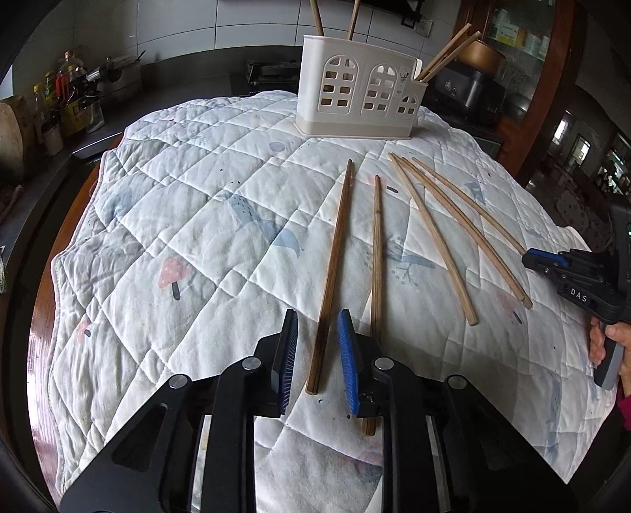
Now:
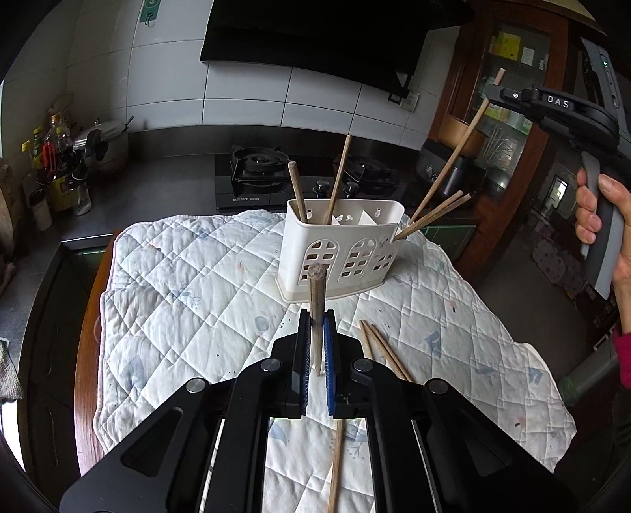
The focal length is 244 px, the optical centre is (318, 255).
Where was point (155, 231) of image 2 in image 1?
[169, 112]
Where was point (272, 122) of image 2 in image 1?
[286, 42]
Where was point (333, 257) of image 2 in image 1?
[353, 79]
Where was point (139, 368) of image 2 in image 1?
[127, 197]
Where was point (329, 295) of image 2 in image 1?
[352, 133]
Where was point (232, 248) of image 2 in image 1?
[248, 110]
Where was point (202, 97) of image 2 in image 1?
[214, 26]
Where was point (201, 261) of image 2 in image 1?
[215, 118]
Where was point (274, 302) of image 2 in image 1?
[291, 135]
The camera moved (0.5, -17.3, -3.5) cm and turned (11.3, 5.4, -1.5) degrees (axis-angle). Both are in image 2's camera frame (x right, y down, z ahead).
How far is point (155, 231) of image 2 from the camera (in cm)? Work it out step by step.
Same point in image 1: (169, 112)
Lens distortion: too large to triangulate
Estimated depth: about 41.1 cm
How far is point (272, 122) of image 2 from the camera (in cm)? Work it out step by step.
Same point in image 1: (286, 42)
Lens distortion: too large to triangulate
Estimated depth: about 89.3 cm
